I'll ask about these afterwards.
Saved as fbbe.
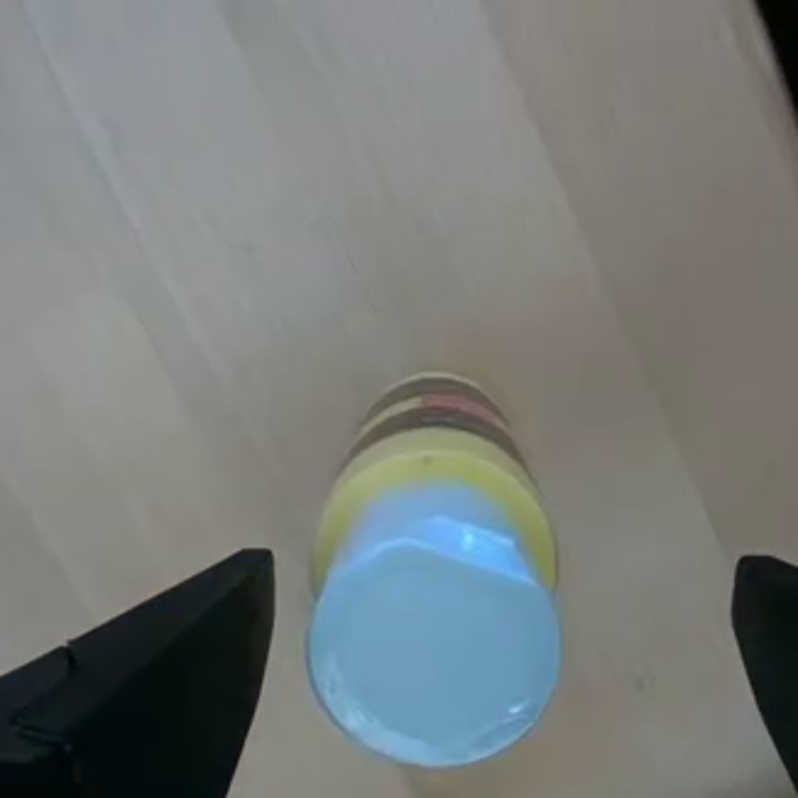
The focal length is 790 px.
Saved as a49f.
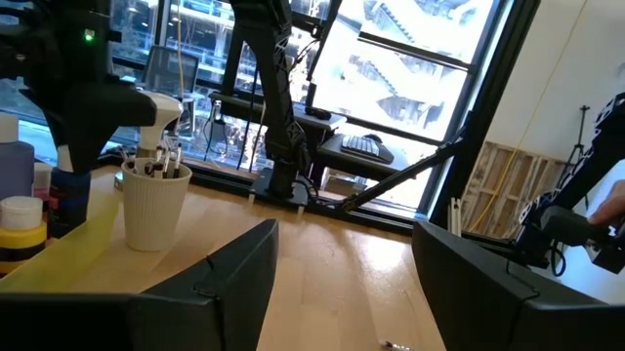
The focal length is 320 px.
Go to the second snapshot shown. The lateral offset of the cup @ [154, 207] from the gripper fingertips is 21 centimeters to the left.
